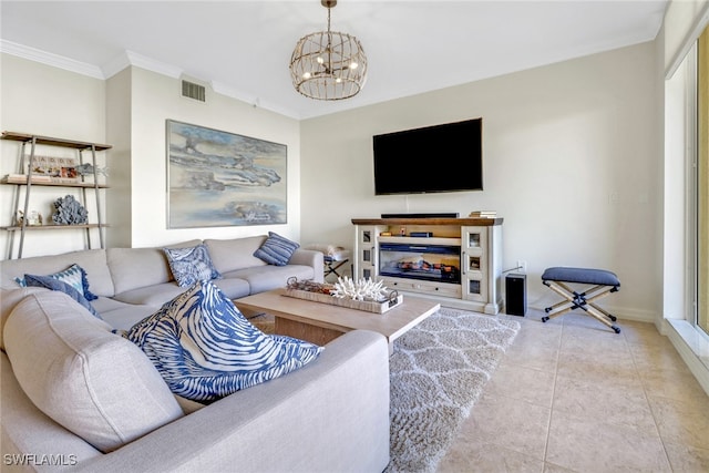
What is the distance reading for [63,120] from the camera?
3.45m

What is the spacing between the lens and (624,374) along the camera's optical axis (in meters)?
2.18

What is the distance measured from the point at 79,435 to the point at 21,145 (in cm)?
380

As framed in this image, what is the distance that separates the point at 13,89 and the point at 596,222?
567cm

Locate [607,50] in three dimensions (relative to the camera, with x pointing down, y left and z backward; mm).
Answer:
(-1797, -2444, -3318)

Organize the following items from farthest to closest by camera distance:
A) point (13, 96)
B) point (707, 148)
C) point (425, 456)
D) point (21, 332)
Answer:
point (13, 96) > point (707, 148) > point (425, 456) > point (21, 332)

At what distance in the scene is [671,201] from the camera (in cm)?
281

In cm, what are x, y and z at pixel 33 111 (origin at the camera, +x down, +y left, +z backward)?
(-119, 305, -327)

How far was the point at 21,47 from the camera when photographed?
318cm

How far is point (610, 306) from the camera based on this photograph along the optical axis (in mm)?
3400

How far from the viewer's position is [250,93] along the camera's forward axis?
4.56 metres

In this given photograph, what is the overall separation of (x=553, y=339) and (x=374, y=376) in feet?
7.36

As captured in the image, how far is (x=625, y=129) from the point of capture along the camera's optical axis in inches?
129

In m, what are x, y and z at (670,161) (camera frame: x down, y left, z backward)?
(-0.62, -2.60, -2.82)

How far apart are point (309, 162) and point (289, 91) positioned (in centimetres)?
117

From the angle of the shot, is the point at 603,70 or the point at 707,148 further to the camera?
the point at 603,70

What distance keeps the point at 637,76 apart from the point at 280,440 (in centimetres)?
420

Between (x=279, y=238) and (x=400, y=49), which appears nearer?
(x=400, y=49)

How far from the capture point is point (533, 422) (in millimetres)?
1705

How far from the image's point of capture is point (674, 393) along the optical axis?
195cm

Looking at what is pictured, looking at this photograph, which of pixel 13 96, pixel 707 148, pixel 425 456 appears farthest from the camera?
pixel 13 96

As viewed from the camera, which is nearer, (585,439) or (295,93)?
(585,439)

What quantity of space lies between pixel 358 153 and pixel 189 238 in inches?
98.8
